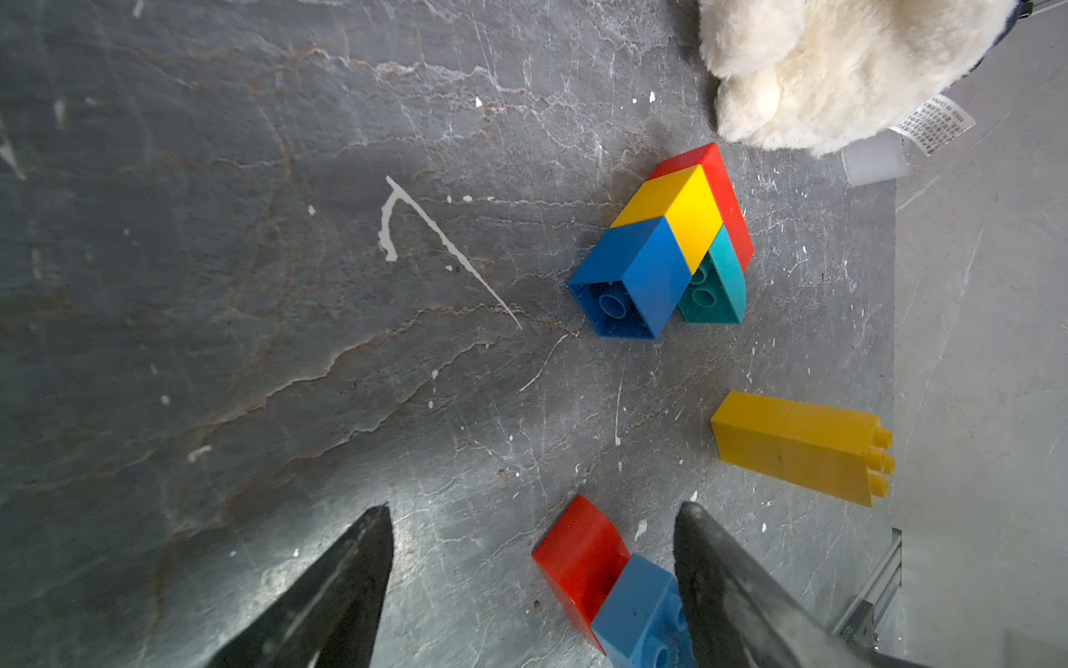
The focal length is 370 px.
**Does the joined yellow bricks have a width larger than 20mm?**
Yes

